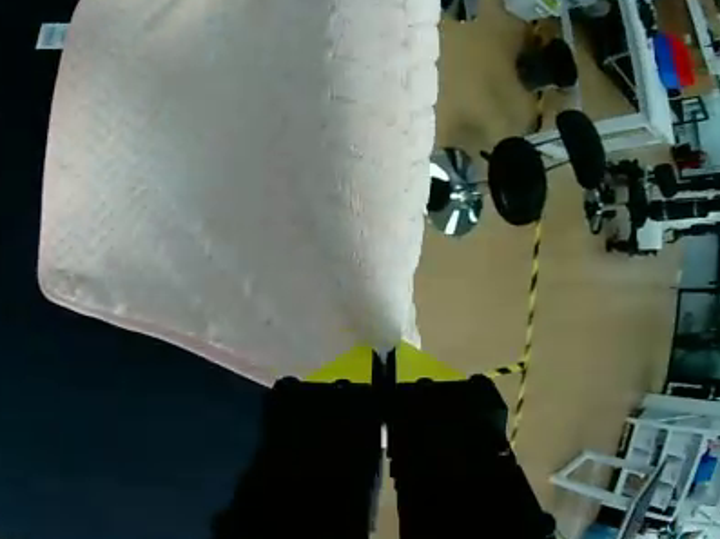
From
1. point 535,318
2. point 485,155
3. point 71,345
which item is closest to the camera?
point 71,345

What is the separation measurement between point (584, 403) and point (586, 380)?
0.585 ft

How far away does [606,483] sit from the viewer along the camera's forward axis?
2413mm

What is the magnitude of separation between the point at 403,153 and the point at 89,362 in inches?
13.96

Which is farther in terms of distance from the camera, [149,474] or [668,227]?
[668,227]

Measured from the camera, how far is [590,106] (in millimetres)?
1865

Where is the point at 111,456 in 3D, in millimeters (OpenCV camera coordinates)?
(-262, 208, 306)

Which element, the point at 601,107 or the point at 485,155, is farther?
the point at 601,107

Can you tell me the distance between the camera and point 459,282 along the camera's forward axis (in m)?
1.46

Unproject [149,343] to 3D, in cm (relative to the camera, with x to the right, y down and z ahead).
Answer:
(-20.4, 7.9, 32.9)

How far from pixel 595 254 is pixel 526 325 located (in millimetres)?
791

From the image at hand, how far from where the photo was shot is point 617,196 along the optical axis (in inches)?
79.41

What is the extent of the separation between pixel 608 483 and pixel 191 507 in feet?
11.55

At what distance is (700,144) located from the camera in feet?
8.39

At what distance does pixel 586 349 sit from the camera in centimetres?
203.3

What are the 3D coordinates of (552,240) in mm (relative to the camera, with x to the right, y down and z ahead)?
(971, -125, 1764)

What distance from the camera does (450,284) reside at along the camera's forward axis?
143.6 centimetres

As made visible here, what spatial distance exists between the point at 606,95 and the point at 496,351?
1.89 metres

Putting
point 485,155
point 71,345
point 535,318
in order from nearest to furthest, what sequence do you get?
point 71,345
point 485,155
point 535,318

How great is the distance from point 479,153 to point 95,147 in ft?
4.70

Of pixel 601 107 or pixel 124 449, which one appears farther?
pixel 601 107

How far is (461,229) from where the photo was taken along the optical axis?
138.1 cm

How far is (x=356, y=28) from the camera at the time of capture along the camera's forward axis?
0.13m
